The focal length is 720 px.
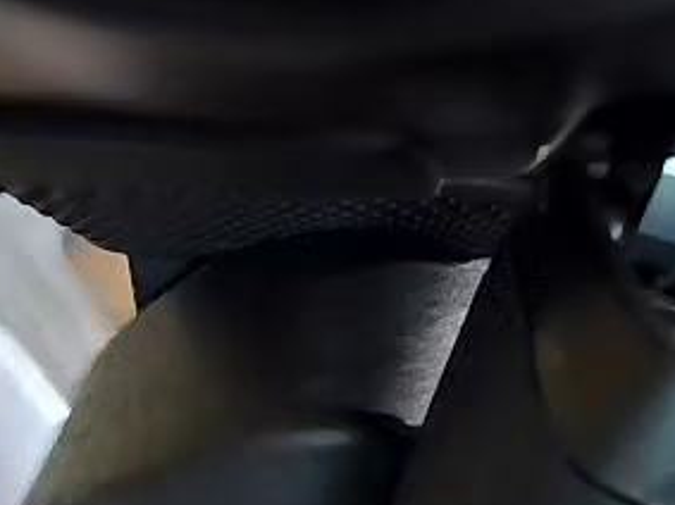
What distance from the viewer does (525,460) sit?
0.060m

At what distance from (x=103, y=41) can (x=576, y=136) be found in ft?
0.121

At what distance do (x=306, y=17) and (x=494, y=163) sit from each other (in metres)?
0.019

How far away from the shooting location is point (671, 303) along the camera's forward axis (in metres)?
0.062

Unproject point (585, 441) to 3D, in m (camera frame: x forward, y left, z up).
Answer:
(0.056, -0.020, -0.015)

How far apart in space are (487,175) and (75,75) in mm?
33

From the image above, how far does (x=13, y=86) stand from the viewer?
0.195 ft

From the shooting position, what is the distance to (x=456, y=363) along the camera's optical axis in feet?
0.239

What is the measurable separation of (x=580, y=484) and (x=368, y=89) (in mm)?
36

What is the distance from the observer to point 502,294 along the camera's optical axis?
6.9cm

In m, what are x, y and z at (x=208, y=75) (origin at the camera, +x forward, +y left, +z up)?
(0.057, 0.009, 0.013)

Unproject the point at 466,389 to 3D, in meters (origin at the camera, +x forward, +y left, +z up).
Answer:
(0.069, -0.013, -0.013)

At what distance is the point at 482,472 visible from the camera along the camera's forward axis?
6.4 cm

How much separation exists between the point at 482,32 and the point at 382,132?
1.1 cm

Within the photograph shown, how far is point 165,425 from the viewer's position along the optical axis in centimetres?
9.3

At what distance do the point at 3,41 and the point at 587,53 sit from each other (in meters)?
0.041

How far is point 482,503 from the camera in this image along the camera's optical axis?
0.063 meters

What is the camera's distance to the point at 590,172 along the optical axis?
0.064 m
